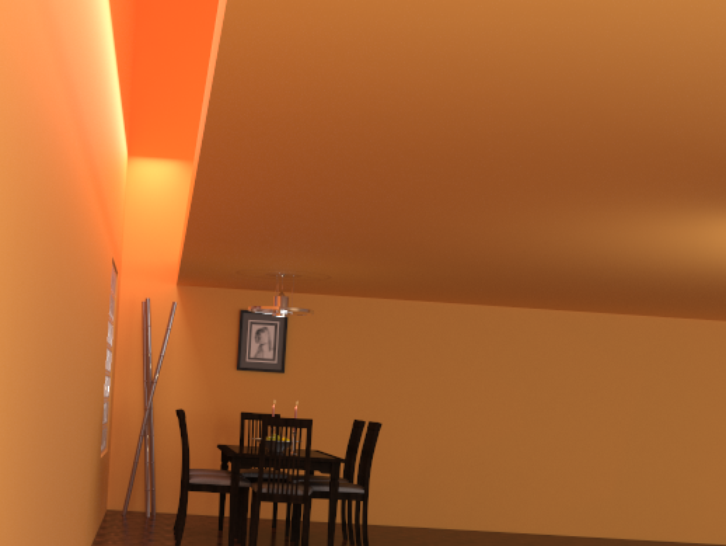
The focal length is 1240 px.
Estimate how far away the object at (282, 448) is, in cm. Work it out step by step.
Edges: (248, 446), (300, 445)
Actual size ~ 32.8 cm
Size in the image = sqrt((300 - 248)**2 + (446 - 445)**2) = 52 px
Depth = focal length * actual size / size in the image = 1240 * 32.8 / 52 = 782.2 cm
